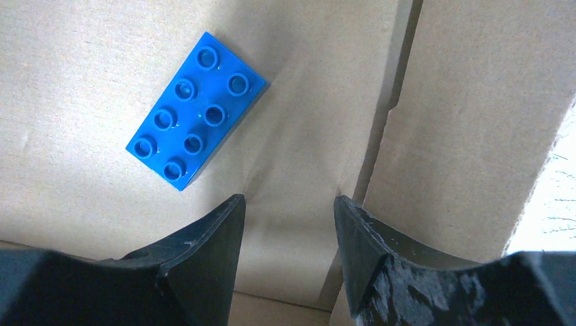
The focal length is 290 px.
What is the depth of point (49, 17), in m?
0.14
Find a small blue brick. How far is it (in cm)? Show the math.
Location: (212, 91)
Edges: (151, 169), (237, 57)
Span in the image = sqrt((237 - 151)**2 + (169 - 57)**2) = 141 px
Actual span ~ 6.5 cm
Depth = focal length * actual span / span in the image = 290 * 6.5 / 141 = 13.4 cm
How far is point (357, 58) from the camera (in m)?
0.14
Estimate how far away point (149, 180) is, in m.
0.16
